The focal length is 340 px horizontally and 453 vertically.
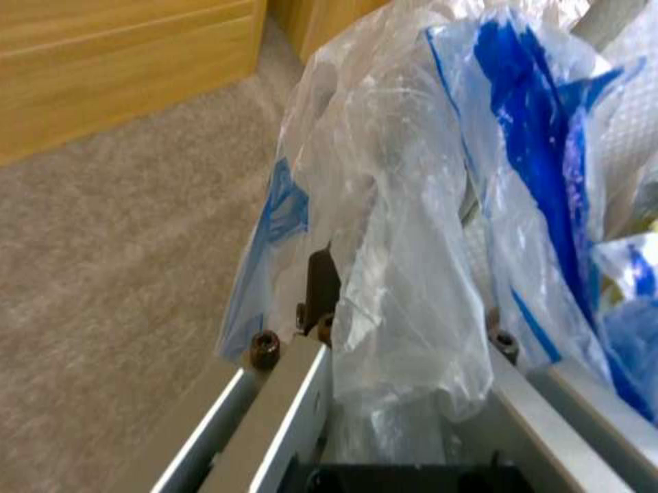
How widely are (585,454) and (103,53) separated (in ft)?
1.281

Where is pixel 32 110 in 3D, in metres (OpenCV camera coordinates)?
(-0.262, -0.091, 0.297)

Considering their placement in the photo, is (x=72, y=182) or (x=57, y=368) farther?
(x=72, y=182)

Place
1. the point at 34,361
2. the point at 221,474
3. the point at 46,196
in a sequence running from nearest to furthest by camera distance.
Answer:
1. the point at 221,474
2. the point at 34,361
3. the point at 46,196

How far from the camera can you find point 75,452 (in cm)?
25.8

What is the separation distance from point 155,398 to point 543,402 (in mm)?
300

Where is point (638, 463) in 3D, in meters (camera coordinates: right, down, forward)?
(0.060, 0.031, 0.065)

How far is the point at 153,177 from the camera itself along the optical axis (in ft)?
1.175

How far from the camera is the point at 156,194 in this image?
1.157ft

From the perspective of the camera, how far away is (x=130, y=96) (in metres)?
0.353

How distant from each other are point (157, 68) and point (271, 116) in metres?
0.141

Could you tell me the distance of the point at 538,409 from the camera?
2.92 inches

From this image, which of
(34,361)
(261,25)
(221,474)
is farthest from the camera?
(261,25)

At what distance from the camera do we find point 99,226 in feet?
1.053

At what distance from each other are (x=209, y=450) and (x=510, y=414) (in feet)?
0.219

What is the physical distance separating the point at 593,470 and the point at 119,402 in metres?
0.318

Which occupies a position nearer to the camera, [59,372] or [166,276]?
[59,372]

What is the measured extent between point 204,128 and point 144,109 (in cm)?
6.5

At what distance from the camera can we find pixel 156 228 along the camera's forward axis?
13.40 inches

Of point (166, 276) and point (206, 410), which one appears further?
point (166, 276)

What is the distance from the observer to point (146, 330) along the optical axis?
1.001ft

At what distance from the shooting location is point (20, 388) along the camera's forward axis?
0.851 ft

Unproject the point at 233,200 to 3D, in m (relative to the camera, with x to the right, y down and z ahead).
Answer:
(-0.107, -0.040, 0.383)
